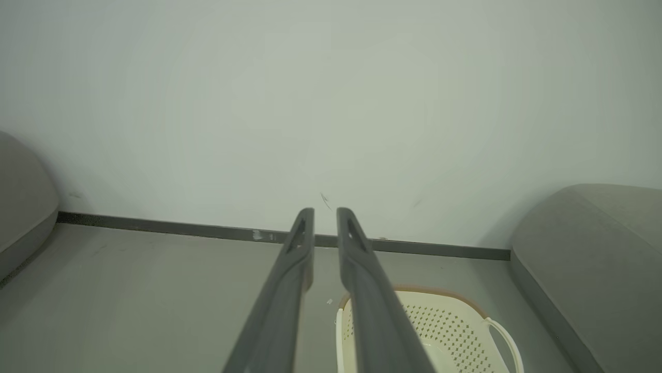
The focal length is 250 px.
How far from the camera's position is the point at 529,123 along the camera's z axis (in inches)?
22.07

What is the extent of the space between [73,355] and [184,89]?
0.56 metres

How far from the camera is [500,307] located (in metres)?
0.65

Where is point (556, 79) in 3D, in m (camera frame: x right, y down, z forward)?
(0.476, -0.211, 0.508)

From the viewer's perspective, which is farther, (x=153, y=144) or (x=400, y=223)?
(x=400, y=223)

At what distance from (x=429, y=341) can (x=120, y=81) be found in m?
0.87

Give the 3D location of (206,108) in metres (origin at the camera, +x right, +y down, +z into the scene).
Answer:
(-0.271, -0.157, 0.552)

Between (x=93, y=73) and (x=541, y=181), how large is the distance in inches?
42.65

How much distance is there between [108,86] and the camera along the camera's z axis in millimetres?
525

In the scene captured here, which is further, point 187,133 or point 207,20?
point 187,133

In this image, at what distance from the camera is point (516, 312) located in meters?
0.64

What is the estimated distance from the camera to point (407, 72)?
20.12 inches

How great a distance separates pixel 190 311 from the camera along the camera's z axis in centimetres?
54.9

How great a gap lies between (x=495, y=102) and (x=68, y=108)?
95.7 cm

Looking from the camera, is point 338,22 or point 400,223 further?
point 400,223

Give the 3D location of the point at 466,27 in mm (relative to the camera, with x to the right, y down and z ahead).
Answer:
(257, -287, 465)

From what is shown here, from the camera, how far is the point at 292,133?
58.4 centimetres

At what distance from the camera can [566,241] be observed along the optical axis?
1.731 feet

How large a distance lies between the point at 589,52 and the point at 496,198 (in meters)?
0.37

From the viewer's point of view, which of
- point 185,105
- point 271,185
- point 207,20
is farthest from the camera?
point 271,185

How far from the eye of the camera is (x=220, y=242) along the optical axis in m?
0.73

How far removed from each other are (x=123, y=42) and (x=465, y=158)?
783 millimetres

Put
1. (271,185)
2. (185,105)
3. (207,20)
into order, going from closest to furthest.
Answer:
(207,20) < (185,105) < (271,185)
